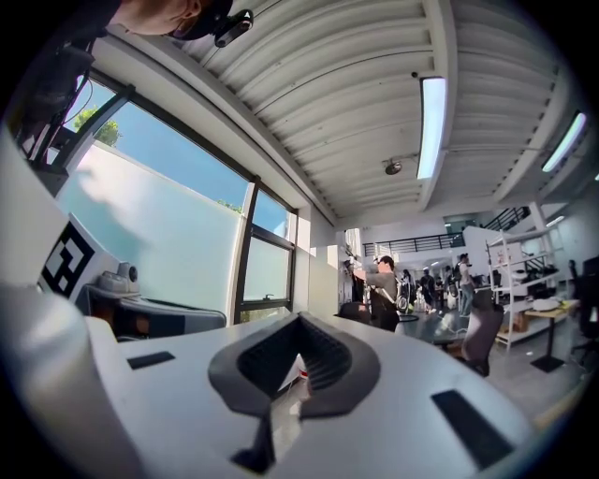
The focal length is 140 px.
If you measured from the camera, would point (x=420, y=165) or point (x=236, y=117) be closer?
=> point (x=236, y=117)
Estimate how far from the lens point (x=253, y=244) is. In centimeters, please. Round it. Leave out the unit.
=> 153
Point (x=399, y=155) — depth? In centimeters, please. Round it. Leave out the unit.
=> 140
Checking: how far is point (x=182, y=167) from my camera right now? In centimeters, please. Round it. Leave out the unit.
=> 93
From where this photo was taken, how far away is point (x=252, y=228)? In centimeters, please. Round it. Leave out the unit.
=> 147
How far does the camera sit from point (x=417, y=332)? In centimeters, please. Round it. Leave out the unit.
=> 213
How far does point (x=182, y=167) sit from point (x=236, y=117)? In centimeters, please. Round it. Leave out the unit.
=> 65
